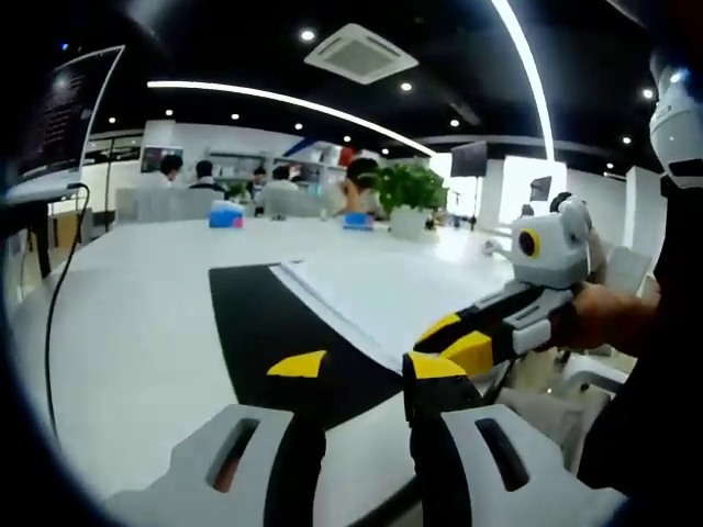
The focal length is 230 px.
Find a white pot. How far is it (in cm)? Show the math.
Pixel: (409, 220)
Edge pixels: (390, 218), (424, 226)
Span in pixels = sqrt((424 - 390)^2 + (226 - 218)^2) = 35 px
Physical span: about 14.3 cm
Distance from the camera = focal length * physical span / span in pixels = 230 * 14.3 / 35 = 94.0 cm
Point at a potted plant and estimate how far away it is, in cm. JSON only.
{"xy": [411, 192], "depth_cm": 82.5}
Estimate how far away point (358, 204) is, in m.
1.49
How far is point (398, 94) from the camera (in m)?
3.35
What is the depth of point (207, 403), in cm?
9.7
